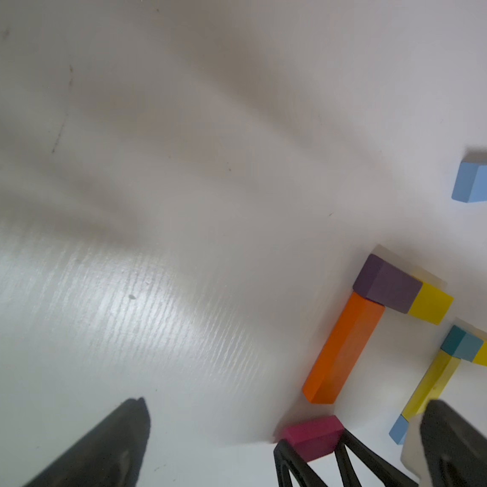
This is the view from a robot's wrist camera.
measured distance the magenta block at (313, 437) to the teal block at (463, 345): 20.1 cm
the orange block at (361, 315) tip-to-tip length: 8.8 cm
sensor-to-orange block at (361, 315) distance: 21.4 cm
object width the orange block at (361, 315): 2.9 cm
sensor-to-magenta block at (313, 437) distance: 23.4 cm
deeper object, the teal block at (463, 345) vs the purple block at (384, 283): the teal block
